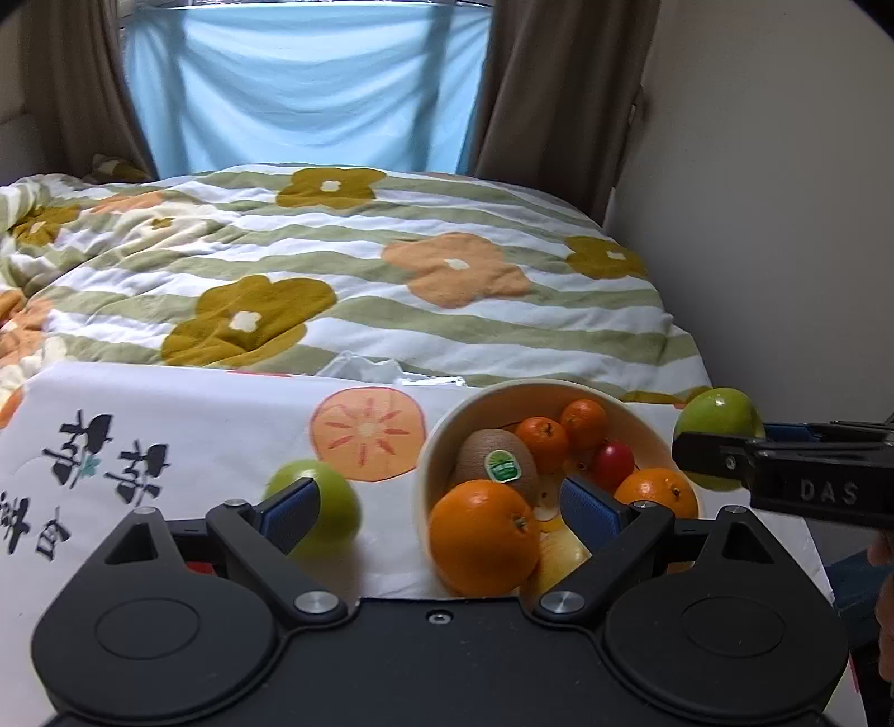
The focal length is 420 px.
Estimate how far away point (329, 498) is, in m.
0.203
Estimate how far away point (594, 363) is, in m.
0.651
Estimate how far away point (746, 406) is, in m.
0.162
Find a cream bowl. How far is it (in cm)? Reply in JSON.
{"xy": [442, 437], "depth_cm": 25.4}
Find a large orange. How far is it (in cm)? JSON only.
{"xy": [484, 537], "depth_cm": 17.7}
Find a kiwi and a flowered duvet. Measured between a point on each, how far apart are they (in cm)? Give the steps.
Kiwi: at (495, 465), depth: about 23.3 cm
Flowered duvet: at (447, 280), depth: about 75.8 cm
Difference in the image plane: about 24.3 cm
Depth difference = 75.8 - 23.3 = 52.5 cm
Total distance = sqrt(difference in the image plane^2 + depth difference^2) = sqrt(24.3^2 + 52.5^2) = 57.9 cm
